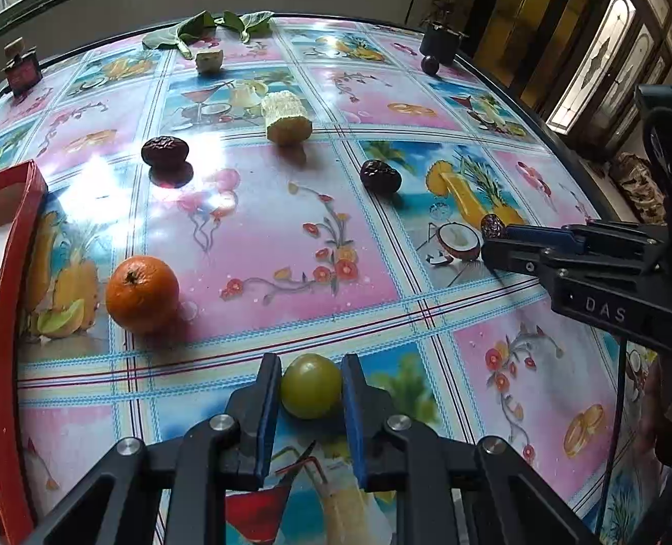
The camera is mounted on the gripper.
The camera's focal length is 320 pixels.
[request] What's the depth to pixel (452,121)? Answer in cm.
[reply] I'd say 27.4cm.
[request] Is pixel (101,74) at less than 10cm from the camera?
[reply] nope
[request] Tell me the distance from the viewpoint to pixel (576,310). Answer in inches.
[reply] About 4.0in.
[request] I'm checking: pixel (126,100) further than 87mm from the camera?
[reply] yep
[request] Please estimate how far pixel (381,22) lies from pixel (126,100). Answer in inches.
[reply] The distance is about 18.5in.
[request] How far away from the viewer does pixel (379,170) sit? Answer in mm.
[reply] Pixel (379,170) sits about 182mm away.
